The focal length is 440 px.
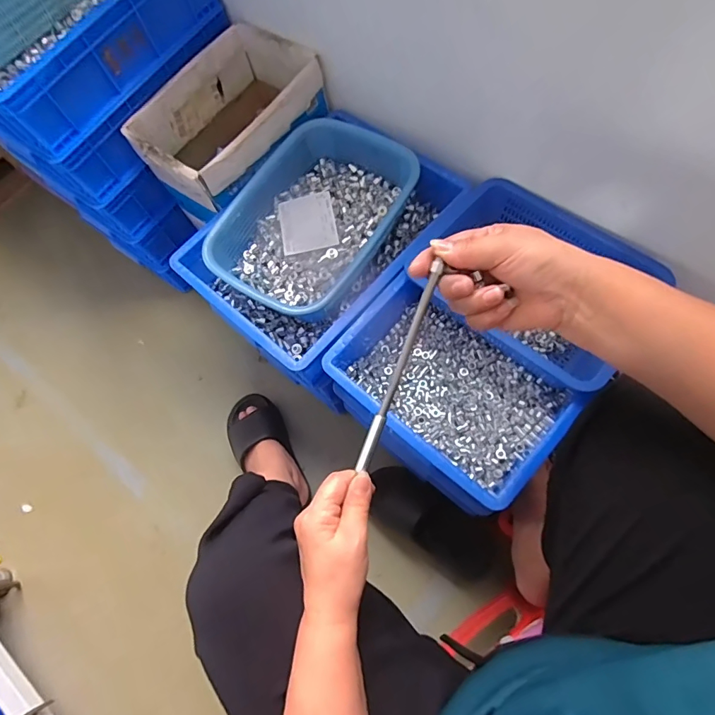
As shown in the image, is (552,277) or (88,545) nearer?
(552,277)

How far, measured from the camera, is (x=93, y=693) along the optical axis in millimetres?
803

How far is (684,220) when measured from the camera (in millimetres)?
573

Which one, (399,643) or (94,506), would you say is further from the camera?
(94,506)

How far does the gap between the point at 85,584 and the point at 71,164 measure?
786 millimetres

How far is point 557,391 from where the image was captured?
63.8cm

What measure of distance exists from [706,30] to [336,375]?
520 mm

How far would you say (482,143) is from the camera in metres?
0.686

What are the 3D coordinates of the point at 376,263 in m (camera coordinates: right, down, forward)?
(0.031, -0.156, 0.736)

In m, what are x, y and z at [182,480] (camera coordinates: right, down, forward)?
(-0.373, 0.262, 0.943)

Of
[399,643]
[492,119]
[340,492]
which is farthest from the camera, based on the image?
[492,119]

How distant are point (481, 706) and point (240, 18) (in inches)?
40.89

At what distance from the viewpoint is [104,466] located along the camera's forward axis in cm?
95.5

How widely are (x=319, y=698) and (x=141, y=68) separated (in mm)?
902

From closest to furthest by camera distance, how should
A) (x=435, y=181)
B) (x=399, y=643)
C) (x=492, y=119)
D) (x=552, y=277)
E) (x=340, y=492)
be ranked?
(x=552, y=277)
(x=340, y=492)
(x=399, y=643)
(x=492, y=119)
(x=435, y=181)

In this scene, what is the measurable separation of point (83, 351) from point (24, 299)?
0.247 meters

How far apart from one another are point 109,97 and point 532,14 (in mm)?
635

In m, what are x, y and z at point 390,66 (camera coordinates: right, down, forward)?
(0.051, -0.455, 0.689)

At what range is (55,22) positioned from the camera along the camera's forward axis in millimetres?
630

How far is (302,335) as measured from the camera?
28.18 inches

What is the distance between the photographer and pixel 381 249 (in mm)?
742

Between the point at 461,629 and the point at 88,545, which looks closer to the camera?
the point at 461,629

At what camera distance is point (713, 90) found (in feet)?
1.426
